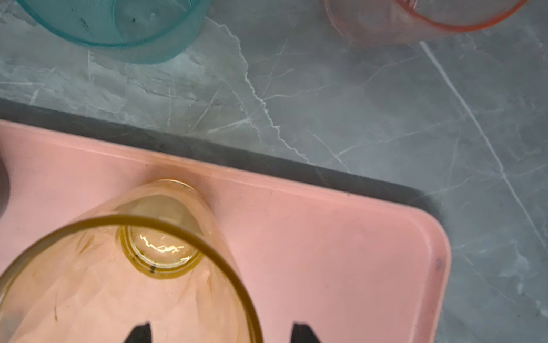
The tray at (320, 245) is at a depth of 260 mm.
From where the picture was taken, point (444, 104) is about 269 mm away.
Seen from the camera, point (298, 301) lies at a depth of 263 mm.
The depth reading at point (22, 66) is 205 mm.
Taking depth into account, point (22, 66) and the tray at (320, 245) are 230 mm apart.
